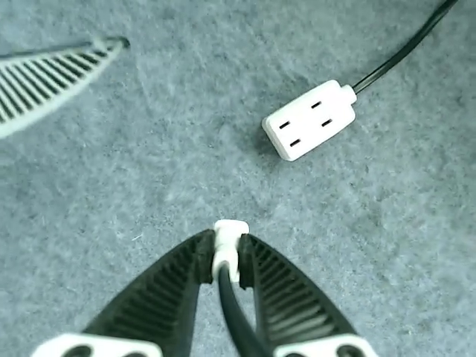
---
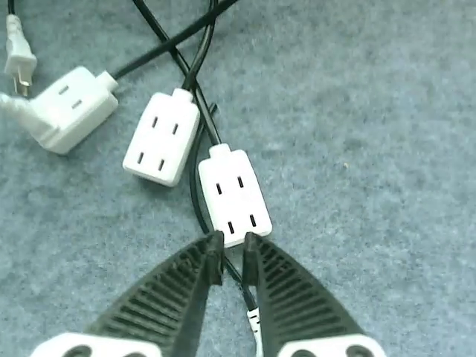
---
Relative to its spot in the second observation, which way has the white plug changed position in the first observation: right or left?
right
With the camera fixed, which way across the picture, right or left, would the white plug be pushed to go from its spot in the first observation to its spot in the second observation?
left
